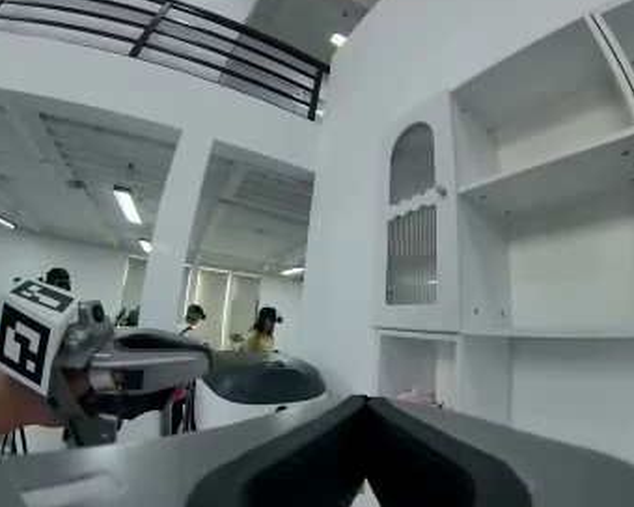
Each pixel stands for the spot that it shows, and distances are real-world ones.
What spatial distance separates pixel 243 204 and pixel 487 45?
2.624 m

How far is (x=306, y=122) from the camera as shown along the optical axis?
2121mm

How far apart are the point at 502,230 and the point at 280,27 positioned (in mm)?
3874

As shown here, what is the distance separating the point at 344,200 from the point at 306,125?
2.947 ft

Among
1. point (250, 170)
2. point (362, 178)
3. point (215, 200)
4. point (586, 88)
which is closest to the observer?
point (586, 88)

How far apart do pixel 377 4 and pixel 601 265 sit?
2.393 m

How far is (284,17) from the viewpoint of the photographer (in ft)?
9.846

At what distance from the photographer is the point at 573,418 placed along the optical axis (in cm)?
41.5

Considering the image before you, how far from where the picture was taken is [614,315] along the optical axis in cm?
38.9

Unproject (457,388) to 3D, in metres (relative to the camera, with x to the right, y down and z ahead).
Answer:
(0.284, 0.283, 0.499)

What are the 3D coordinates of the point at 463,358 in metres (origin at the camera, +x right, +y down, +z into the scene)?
(0.295, 0.218, 0.503)

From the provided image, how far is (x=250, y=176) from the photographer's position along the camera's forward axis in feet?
7.823

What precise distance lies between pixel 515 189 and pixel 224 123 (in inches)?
72.15

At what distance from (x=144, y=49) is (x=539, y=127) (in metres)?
2.595

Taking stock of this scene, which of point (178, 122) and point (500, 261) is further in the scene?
point (178, 122)

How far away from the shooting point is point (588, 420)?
0.384m

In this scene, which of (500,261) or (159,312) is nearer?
(500,261)

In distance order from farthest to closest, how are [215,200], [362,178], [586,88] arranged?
[215,200], [362,178], [586,88]

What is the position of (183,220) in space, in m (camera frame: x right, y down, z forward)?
(-0.791, -0.193, 1.639)

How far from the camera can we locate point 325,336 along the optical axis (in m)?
1.511

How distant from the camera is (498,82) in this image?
57.3 cm

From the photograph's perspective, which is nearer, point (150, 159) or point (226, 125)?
point (226, 125)

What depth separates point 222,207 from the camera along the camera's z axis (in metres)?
3.161
